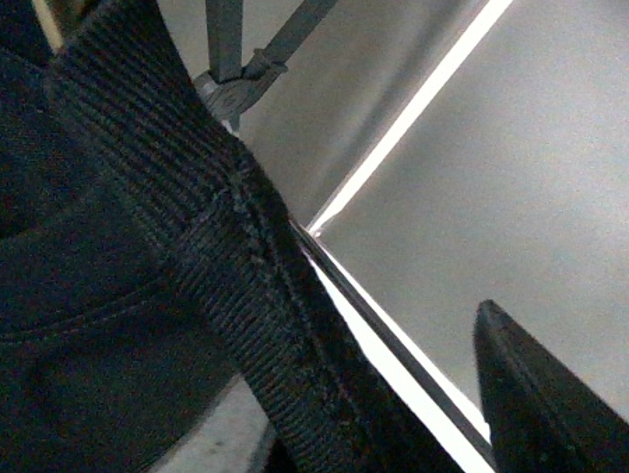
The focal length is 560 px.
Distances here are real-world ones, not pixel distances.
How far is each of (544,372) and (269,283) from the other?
0.147 feet

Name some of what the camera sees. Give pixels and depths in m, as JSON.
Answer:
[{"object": "ribbed collar", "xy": [172, 191], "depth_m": 0.062}]

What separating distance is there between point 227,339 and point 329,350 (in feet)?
0.039

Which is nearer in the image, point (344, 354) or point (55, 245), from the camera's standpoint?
point (344, 354)

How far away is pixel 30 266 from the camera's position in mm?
107

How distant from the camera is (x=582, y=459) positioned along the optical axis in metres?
0.066

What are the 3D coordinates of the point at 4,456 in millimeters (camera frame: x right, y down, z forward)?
(-70, 50, 131)

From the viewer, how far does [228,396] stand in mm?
72

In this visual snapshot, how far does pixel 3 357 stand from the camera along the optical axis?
0.398ft

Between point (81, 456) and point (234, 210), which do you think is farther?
point (81, 456)

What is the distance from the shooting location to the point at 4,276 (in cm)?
11.1

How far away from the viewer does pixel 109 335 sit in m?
0.106

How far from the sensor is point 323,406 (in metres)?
0.063

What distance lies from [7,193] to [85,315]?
40 millimetres

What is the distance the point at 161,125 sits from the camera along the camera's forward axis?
63 mm

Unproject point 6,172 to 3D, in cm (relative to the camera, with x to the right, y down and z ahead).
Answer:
(-6.6, -1.4, 12.2)
